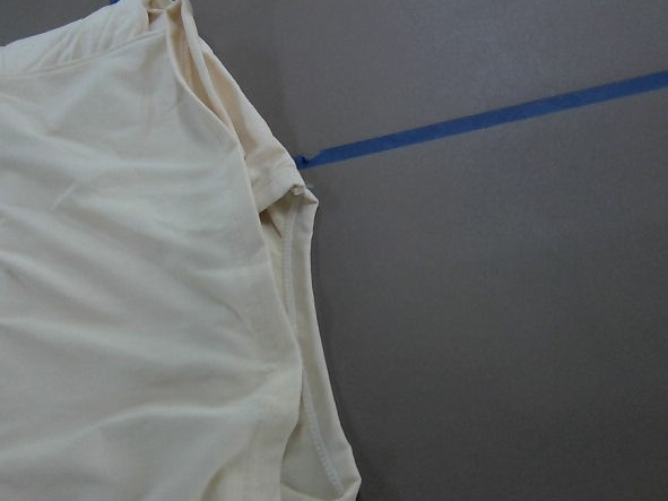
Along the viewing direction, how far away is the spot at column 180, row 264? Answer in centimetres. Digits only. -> 29.9
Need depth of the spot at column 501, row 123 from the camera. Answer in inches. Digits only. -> 11.6
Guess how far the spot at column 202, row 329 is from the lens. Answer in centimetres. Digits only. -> 28.6
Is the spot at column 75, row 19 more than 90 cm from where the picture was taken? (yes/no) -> No
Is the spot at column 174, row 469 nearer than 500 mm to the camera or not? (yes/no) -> Yes
